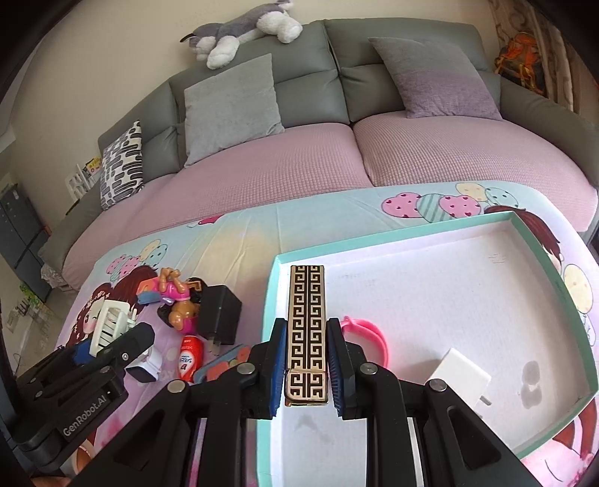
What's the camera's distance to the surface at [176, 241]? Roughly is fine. ~38cm
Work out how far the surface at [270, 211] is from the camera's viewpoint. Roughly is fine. ~36cm
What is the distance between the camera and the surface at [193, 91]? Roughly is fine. ~67cm
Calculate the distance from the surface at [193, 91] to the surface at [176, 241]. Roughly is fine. ~76cm
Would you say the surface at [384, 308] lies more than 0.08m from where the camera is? yep
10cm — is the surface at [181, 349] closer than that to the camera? nope
